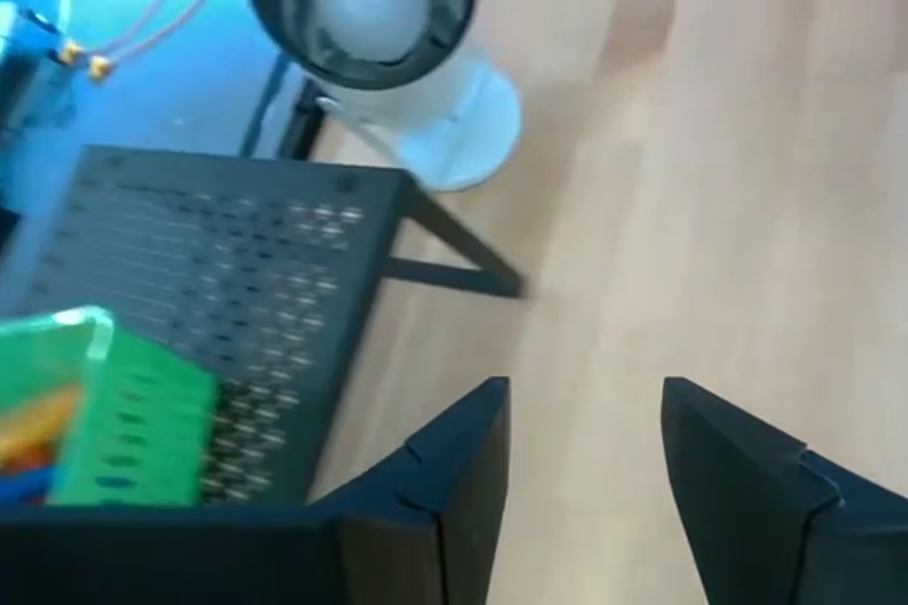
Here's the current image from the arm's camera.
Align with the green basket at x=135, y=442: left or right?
left
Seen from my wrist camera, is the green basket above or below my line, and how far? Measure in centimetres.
5.4 down
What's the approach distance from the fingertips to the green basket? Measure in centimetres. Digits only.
6.4
